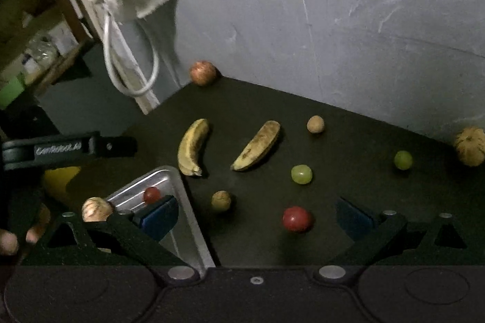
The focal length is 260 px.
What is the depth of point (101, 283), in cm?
4.4
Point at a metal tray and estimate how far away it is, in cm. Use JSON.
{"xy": [186, 241], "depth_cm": 31.1}
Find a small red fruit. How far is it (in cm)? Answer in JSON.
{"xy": [297, 218], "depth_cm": 27.1}
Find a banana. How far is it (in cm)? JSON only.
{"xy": [258, 146], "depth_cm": 36.8}
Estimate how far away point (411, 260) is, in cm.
5.7
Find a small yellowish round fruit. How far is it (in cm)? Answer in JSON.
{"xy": [220, 201], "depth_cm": 32.2}
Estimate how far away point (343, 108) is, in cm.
42.9
